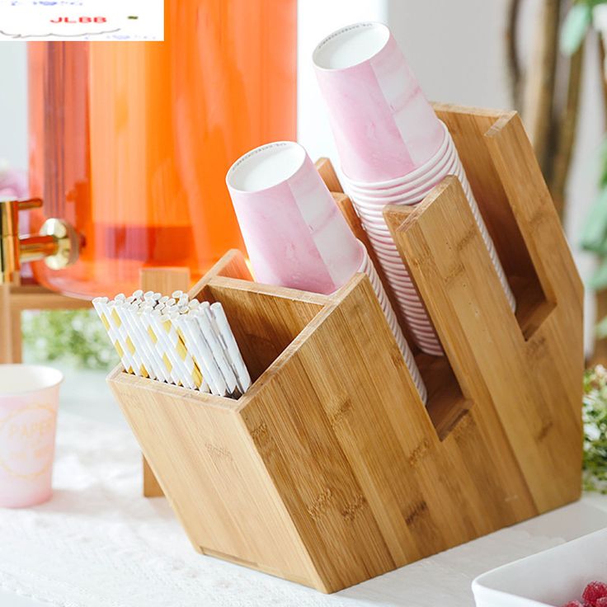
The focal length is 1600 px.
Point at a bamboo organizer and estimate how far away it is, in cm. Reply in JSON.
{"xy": [363, 406], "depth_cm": 117.9}
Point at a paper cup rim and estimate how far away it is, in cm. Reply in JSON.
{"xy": [409, 174], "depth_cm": 121.1}
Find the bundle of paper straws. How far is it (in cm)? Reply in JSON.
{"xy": [175, 341], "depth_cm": 113.6}
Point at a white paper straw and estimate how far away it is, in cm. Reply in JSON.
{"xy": [231, 346], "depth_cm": 113.0}
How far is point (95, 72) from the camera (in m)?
1.390
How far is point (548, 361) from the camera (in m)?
1.308
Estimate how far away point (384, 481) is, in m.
1.202
